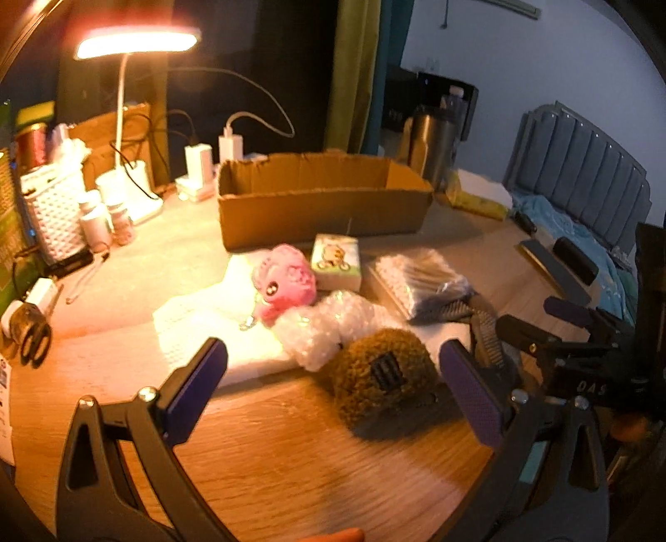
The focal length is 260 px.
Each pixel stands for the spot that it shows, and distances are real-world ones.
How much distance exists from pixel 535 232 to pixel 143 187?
0.737m

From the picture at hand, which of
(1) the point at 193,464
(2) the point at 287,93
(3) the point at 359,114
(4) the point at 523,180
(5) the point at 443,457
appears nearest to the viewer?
(1) the point at 193,464

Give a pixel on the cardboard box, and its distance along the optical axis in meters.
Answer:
[325,209], 0.270 meters

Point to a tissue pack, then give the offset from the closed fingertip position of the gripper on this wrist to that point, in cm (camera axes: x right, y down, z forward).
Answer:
(336,262), offset (0.5, -4.2, 10.7)

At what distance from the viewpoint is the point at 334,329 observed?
0.534 feet

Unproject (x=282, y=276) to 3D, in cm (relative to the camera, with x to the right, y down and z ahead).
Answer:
(-3.9, 0.5, 20.1)

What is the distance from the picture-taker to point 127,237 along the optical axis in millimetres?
256

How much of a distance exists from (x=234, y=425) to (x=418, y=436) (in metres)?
0.126

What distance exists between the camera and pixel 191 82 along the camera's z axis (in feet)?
1.588

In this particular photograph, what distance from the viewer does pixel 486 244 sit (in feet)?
1.138

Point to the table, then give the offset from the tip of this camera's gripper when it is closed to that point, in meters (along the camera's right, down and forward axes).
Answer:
(271, 459), offset (-0.037, 0.083, -0.007)

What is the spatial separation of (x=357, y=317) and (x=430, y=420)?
0.317ft

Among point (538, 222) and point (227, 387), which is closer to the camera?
point (227, 387)

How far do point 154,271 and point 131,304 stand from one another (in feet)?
0.165

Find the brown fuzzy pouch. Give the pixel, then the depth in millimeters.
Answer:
[381, 375], 143 millimeters

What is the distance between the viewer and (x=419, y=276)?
22.6cm

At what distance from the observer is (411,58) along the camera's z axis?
1.451m

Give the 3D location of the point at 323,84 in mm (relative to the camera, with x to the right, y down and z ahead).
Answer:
(-31, -770, 856)

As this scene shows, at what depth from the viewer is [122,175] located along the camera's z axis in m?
0.271

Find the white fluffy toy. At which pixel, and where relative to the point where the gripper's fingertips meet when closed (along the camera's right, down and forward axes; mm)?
(321, 329), offset (-6, 3, 26)

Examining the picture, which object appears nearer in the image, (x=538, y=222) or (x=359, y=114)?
(x=359, y=114)

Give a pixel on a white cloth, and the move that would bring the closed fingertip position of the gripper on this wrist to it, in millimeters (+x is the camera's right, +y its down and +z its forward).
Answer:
(196, 329), offset (-111, 15, 56)

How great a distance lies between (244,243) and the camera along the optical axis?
0.275 m
